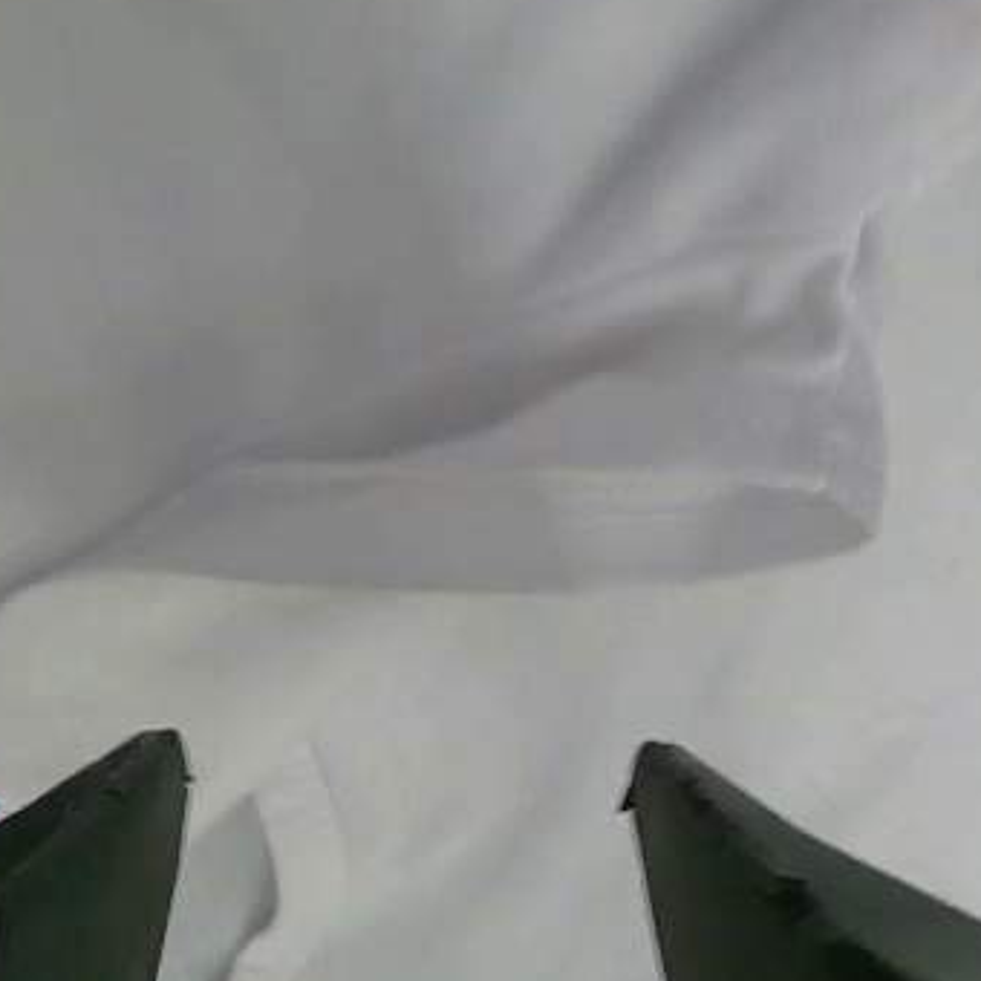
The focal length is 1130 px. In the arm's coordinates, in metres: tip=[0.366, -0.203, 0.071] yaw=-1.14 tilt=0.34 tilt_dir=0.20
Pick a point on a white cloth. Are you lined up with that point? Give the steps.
White cloth: at (96, 292)
Going straight down, the gripper lands at: (388, 553)
Offset right in the picture ~ -0.046 m
Offset up in the picture ~ 0.046 m
Picture right, in the arm's axes = (cos(yaw), sin(yaw)) = (cos(-1.14), sin(-1.14)) = (0.418, -0.909)
Picture up, in the arm's axes = (-sin(yaw), cos(yaw)) = (0.909, 0.418)
Move = offset right * picture right + offset up * picture up = -0.046 * (0.418, -0.909) + 0.046 * (0.909, 0.418) = (0.023, 0.061) m
New position = tip + move = (0.366, -0.203) + (0.023, 0.061) = (0.389, -0.142) m
Distance to move = sqrt(0.023**2 + 0.061**2) = 0.065 m
Lined up (within 0.02 m)? 0.065 >= 0.02, so no
